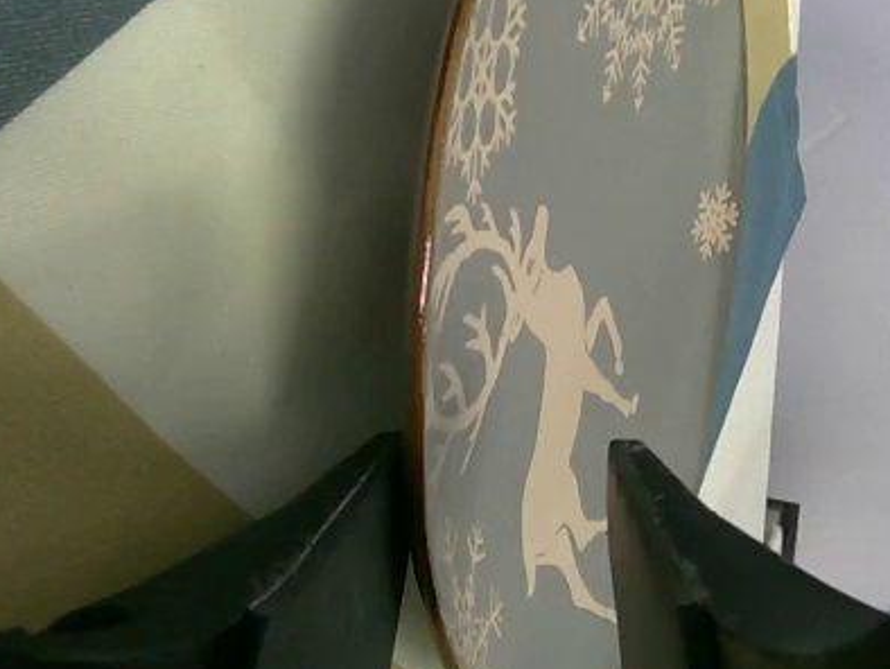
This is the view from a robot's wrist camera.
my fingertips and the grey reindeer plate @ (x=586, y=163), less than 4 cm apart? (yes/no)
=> No.
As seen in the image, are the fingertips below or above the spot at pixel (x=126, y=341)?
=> Below.
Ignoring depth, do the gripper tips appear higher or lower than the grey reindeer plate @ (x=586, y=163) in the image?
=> Lower.
